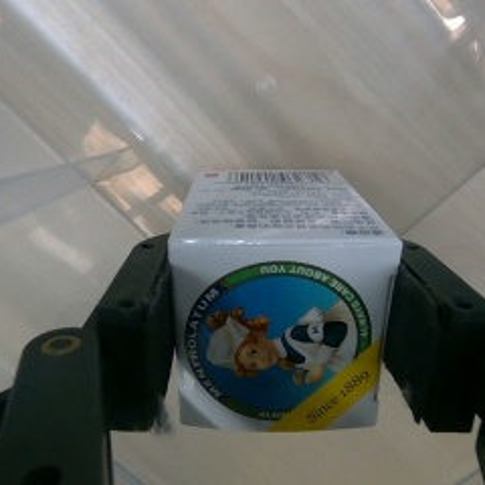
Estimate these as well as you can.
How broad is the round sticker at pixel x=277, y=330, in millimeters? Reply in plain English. The round sticker at pixel x=277, y=330: about 33 millimetres.
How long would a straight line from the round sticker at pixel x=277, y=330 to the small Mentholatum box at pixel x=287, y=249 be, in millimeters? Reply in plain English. 15 millimetres or so.
